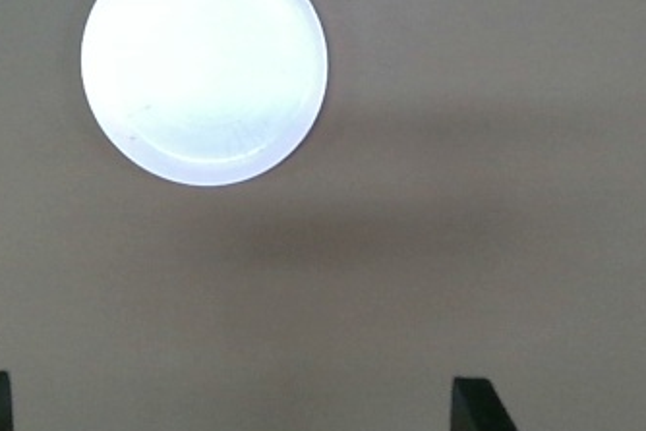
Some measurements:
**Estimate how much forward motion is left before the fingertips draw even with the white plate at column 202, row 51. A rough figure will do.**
About 41 cm.

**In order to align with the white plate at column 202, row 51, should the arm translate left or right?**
Pretty sure it's left.

